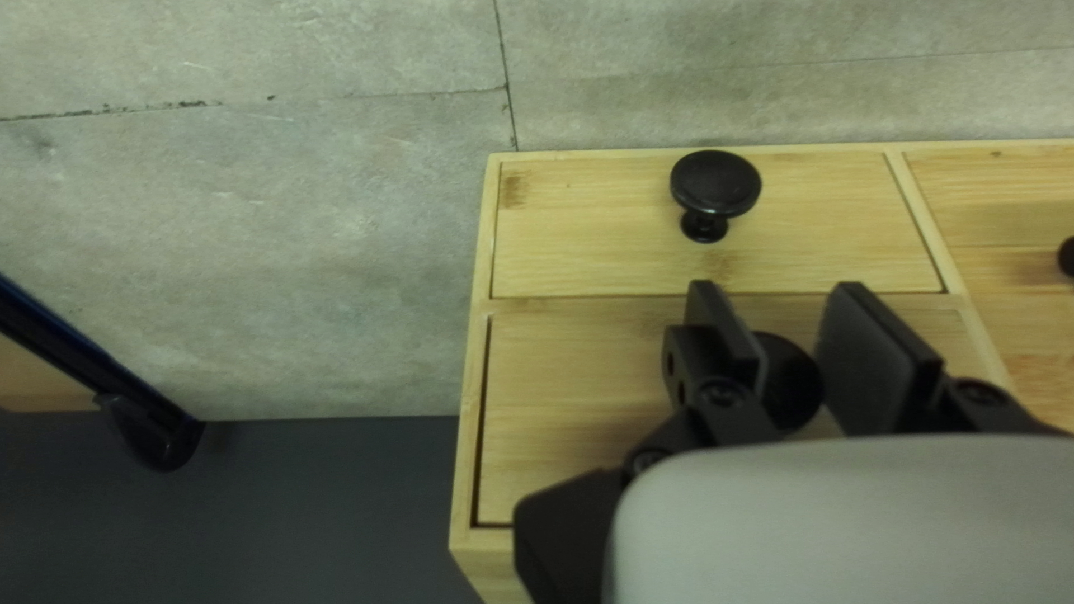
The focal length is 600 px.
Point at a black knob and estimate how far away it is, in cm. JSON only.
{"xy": [714, 177], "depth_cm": 21.0}
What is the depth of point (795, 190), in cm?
23.3
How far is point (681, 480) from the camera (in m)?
0.077
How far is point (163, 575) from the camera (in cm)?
48.3
